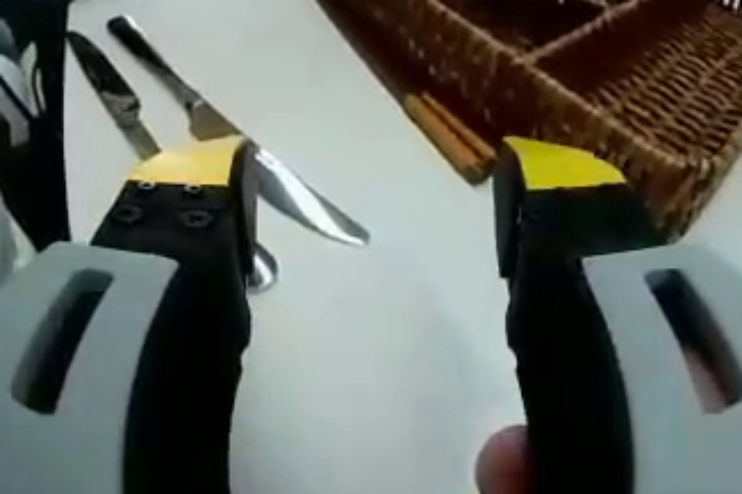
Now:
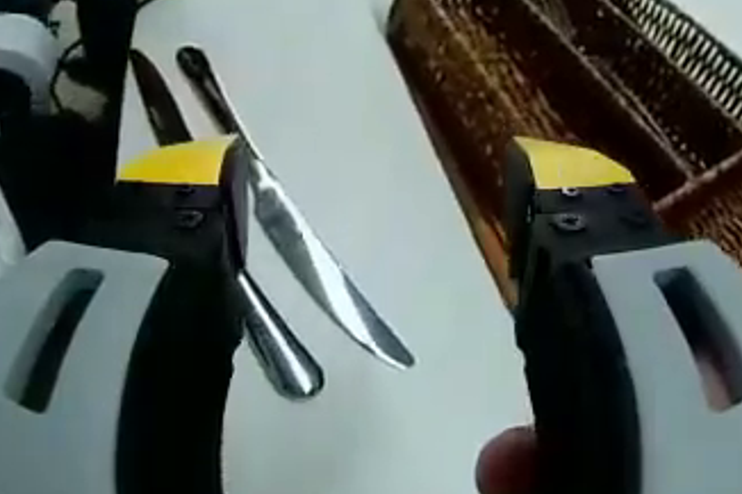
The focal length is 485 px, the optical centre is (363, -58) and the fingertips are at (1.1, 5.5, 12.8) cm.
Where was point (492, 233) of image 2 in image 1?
[426, 108]
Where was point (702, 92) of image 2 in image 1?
out of view
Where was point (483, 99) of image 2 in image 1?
[399, 1]
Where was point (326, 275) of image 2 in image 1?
[294, 191]
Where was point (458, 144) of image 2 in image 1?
[378, 41]
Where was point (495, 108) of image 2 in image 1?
[412, 7]
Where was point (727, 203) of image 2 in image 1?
[673, 44]
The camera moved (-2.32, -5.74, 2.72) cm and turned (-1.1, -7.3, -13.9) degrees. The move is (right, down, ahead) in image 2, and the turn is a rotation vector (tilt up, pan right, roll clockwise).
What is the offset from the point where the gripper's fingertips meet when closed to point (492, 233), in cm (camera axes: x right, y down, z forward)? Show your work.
Same point in image 1: (426, 108)
Lens distortion: too large to triangulate
Estimated depth: about 19.9 cm
Right of the camera: about 6.3 cm
Down from the camera: about 14.2 cm
Offset = (right, down, depth) - fingertips = (6.3, 14.2, 19.9) - (1.1, 5.5, 12.8) = (5.2, 8.7, 7.1) cm
Between the fingers? no
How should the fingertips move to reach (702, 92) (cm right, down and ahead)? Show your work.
Same point in image 1: out of view, so can't triangulate
Estimated depth: about 26.4 cm
Right of the camera: about 23.5 cm
Down from the camera: about 10.4 cm
Offset = (right, down, depth) - fingertips = (23.5, 10.4, 26.4) - (1.1, 5.5, 12.8) = (22.4, 4.9, 13.6) cm
Between the fingers? no
